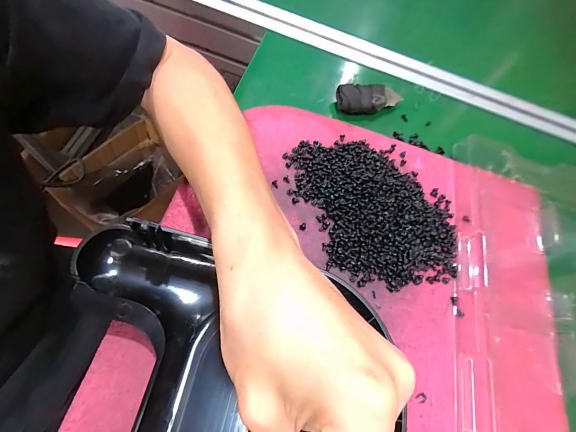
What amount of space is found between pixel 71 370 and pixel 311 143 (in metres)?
0.348

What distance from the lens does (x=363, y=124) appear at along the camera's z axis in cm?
30.7

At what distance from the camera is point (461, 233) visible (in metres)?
0.266

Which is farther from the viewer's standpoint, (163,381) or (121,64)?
(121,64)

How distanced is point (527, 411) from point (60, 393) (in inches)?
16.93

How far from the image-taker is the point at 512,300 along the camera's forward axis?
0.829ft

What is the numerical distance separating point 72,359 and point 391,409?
360 mm

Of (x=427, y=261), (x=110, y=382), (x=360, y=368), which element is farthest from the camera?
(x=427, y=261)

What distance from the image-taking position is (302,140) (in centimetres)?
27.5

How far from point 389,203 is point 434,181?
0.222 ft

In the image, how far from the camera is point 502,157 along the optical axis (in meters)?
0.319

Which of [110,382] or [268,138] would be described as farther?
[268,138]

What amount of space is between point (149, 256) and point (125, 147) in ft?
2.877

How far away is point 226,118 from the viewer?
0.208 m

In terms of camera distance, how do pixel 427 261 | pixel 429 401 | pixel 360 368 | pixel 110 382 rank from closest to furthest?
pixel 360 368
pixel 110 382
pixel 429 401
pixel 427 261

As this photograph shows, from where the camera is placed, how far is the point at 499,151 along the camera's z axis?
1.031ft

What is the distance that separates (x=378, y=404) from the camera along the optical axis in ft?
0.318

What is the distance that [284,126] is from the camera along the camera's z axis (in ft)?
0.931

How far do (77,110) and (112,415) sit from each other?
0.721ft

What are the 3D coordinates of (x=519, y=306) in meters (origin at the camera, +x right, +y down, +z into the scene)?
(0.193, 0.075, 0.252)

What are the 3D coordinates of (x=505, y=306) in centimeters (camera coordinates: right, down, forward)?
(17.8, 7.5, 24.9)

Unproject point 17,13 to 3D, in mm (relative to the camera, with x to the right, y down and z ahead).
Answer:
(-160, -120, 180)

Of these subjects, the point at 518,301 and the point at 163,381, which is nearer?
the point at 163,381
